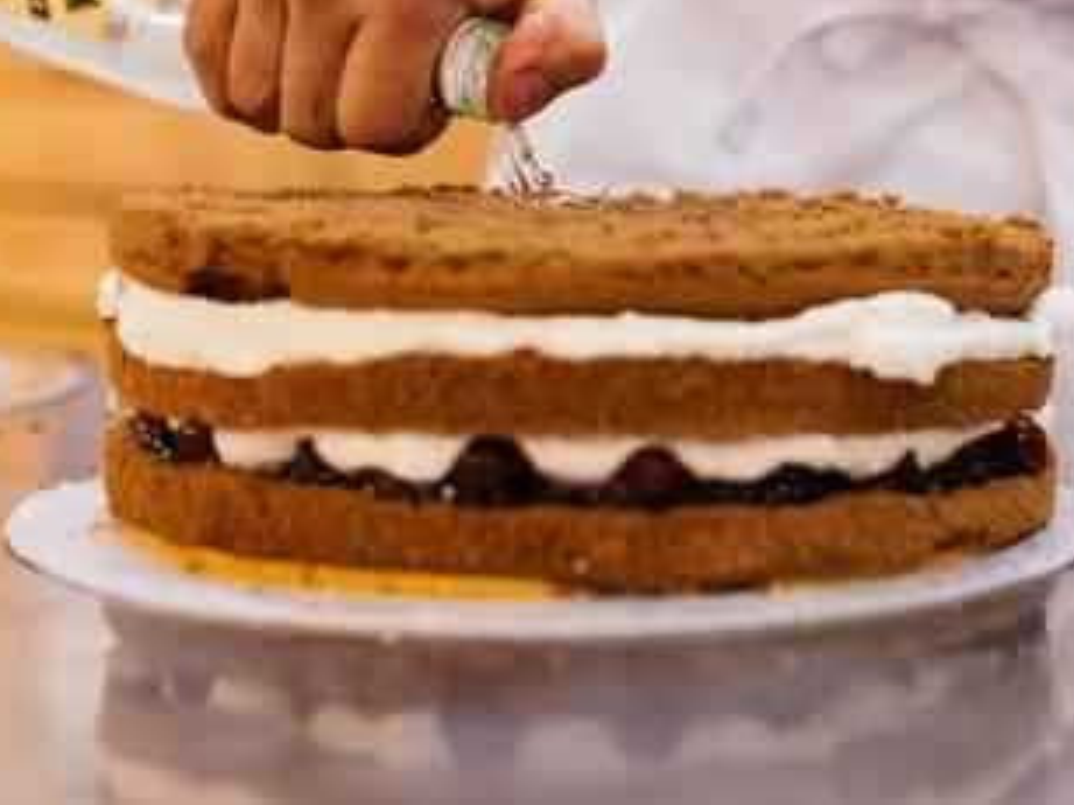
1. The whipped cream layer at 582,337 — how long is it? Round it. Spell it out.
Twenty-seven centimetres.
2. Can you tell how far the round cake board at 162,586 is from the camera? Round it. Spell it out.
Eighty-nine centimetres.
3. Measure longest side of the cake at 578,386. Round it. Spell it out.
Twenty-six centimetres.
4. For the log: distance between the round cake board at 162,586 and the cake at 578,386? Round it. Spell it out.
Twelve centimetres.
